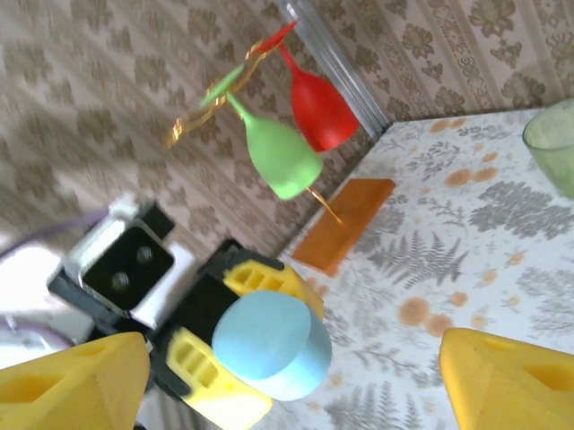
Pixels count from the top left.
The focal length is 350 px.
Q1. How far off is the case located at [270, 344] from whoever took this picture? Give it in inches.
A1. Depth: 5.6 in.

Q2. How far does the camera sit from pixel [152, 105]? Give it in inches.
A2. Approximately 26.5 in.

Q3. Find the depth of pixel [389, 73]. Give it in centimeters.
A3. About 74.1 cm.

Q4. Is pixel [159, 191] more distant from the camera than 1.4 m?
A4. No.

